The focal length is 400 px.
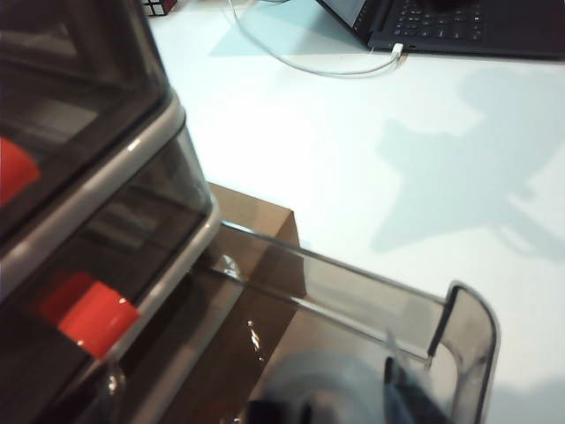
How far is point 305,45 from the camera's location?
1.716 ft

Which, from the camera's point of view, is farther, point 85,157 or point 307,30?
point 307,30

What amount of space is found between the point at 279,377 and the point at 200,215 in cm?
14.5

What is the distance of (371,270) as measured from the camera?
0.295m

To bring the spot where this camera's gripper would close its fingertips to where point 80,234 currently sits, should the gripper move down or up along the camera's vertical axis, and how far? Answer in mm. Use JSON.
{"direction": "up", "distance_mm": 32}

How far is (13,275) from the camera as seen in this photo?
87 mm

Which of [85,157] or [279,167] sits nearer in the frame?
[85,157]

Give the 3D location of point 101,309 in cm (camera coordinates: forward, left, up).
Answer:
(10.4, 4.9, -2.5)

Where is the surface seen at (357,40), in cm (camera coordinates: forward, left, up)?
(47.7, -8.0, 20.5)

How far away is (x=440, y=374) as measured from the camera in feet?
0.797

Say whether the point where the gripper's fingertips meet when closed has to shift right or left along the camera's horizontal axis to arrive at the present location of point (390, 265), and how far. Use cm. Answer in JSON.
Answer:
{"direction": "right", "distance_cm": 8.4}

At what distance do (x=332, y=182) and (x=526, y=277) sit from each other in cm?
16.5

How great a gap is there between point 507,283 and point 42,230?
280 mm

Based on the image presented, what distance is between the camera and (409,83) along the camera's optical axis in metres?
0.442

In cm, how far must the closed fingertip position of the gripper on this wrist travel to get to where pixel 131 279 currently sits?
5.7

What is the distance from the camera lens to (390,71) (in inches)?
18.10

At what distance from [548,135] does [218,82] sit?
35.6 cm

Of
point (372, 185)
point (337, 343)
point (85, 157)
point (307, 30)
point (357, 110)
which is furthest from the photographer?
point (307, 30)

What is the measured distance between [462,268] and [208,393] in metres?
0.193

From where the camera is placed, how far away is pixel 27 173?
0.073 m

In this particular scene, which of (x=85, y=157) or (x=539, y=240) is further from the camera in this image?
(x=539, y=240)

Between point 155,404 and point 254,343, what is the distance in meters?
0.076

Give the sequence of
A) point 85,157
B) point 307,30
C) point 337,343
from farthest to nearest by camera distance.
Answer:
point 307,30 > point 337,343 > point 85,157

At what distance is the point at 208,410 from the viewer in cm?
20.2

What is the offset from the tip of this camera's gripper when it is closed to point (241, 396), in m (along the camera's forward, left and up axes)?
(0.140, 0.019, -0.069)

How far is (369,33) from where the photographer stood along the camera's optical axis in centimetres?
48.5

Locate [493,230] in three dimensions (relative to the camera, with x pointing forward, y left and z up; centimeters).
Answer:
(30.6, -15.4, -1.4)
